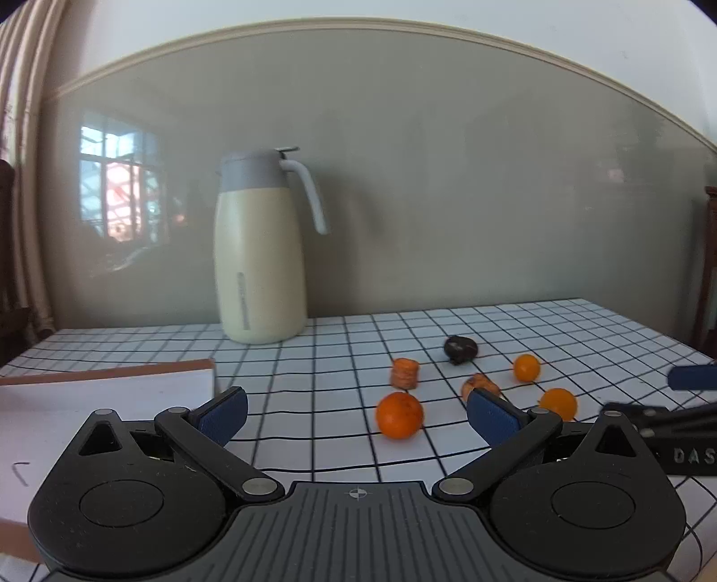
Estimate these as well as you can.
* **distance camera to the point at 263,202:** 423 millimetres
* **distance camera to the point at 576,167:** 587 millimetres
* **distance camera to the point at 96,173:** 484 millimetres
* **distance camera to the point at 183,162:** 511 millimetres
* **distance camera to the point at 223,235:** 428 millimetres
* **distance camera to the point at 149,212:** 526 millimetres
